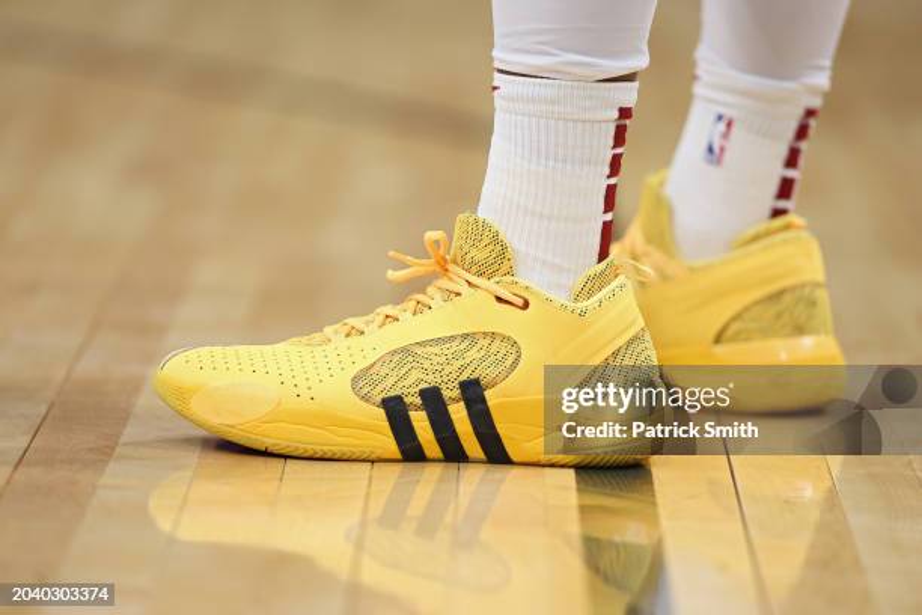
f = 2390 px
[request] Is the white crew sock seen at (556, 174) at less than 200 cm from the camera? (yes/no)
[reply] yes
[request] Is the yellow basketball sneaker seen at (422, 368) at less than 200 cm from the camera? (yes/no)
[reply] yes
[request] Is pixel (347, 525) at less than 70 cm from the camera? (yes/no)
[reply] no
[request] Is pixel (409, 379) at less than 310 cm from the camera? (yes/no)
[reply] yes
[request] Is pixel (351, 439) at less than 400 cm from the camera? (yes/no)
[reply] yes
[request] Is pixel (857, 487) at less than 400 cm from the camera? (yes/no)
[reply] yes
